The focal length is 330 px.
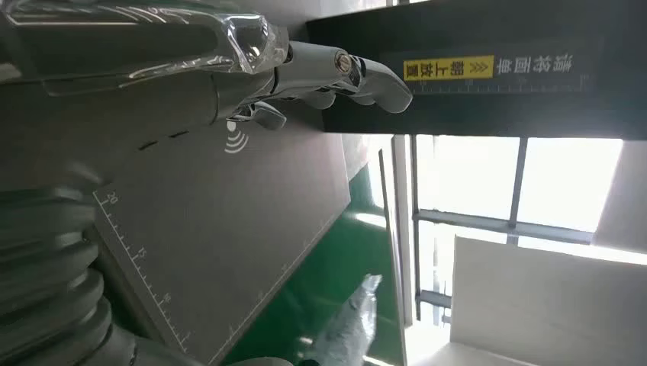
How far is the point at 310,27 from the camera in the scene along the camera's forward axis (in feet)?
1.188
